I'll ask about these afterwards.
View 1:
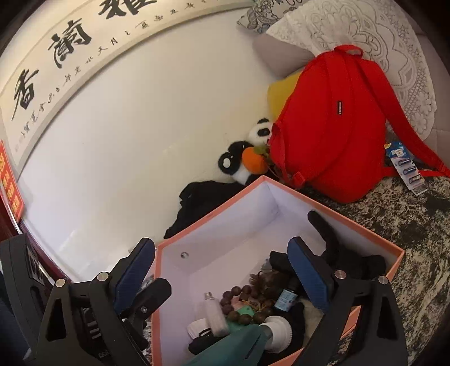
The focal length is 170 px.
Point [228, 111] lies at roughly 67.6 centimeters from the camera.
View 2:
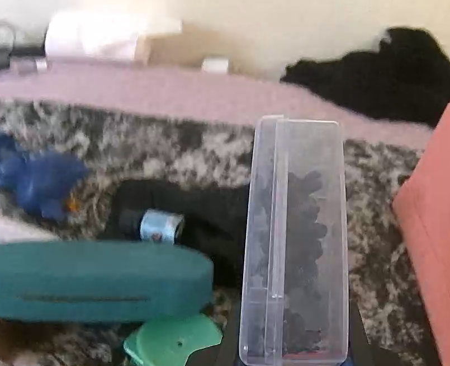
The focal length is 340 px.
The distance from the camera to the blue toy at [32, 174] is 28.6 centimeters.
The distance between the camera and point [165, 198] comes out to 29.3 centimeters.
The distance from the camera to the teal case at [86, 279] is 19.7 centimeters.
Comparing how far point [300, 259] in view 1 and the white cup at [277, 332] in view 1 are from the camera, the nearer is point [300, 259] in view 1.
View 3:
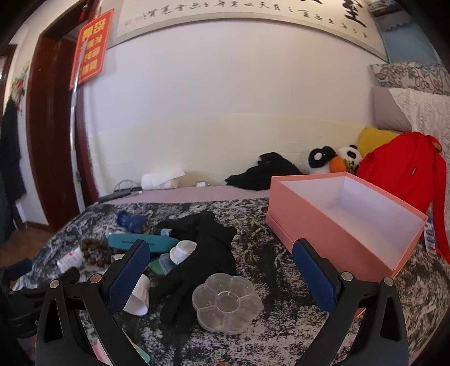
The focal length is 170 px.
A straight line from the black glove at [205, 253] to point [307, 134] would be 67.3 centimeters long.
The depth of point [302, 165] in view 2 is 11.0 centimeters.
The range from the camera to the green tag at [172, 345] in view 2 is 21.6 centimeters.
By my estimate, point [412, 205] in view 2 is 32.8 centimeters from the camera.
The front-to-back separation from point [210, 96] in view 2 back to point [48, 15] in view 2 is 10.4 centimeters.
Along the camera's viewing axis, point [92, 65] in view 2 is 53.2 centimeters out.
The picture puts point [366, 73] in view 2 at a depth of 55.6 centimeters.
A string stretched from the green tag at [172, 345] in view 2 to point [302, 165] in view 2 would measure 15.7 centimeters.
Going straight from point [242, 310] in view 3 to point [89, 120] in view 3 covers 113.1 centimeters.
